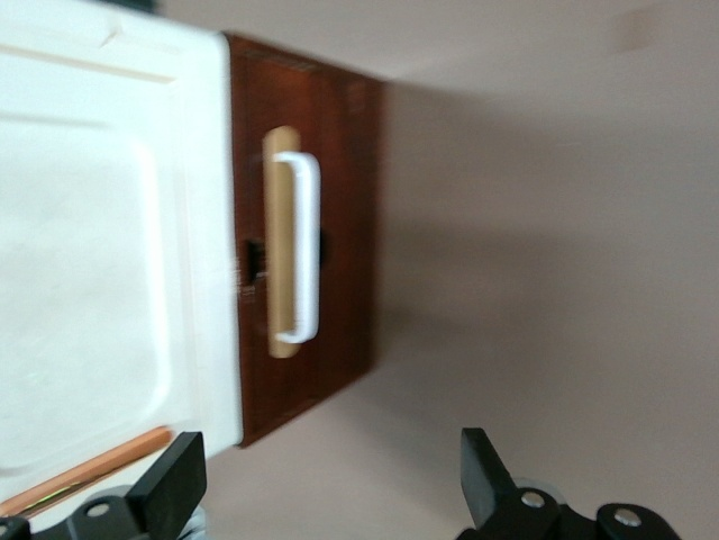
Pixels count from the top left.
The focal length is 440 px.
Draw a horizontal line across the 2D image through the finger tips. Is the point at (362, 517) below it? yes
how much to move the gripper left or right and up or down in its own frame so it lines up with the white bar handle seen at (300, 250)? left: 3.9cm, then up: 3.9cm
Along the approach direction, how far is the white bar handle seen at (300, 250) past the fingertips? 21.5cm
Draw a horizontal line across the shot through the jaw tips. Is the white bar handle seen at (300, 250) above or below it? above
